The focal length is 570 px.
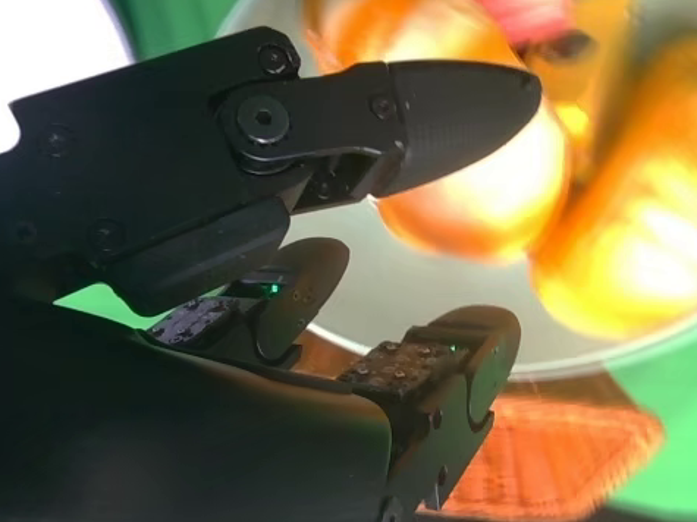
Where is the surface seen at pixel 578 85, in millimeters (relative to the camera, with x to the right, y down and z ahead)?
(75, -57, 182)

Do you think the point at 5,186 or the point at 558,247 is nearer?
the point at 5,186

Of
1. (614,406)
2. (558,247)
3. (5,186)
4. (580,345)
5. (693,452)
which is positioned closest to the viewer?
(5,186)

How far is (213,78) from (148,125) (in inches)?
0.46

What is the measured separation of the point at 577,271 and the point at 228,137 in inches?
5.86

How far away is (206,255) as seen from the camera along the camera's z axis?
0.255 ft

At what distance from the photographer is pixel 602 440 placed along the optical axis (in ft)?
1.155

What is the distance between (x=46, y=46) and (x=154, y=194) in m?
0.232

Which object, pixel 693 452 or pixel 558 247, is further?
pixel 693 452

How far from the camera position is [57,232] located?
2.74 inches

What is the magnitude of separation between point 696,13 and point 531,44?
61 millimetres

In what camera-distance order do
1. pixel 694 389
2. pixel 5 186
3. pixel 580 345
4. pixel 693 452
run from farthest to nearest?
1. pixel 693 452
2. pixel 694 389
3. pixel 580 345
4. pixel 5 186

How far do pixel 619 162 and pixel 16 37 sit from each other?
0.253 meters

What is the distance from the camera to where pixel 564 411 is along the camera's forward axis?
28.7cm

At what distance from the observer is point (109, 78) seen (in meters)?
0.076

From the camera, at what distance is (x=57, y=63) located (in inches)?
10.52

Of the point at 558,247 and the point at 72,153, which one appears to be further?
the point at 558,247

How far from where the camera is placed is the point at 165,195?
7.5 cm

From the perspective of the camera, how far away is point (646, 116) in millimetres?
177

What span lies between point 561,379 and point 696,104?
7.12 inches

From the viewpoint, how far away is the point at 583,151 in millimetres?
182

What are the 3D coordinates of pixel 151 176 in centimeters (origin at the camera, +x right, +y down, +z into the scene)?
(-2.5, -1.1, 7.5)

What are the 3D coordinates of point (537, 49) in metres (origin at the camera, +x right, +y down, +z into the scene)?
(0.065, -0.073, 0.194)
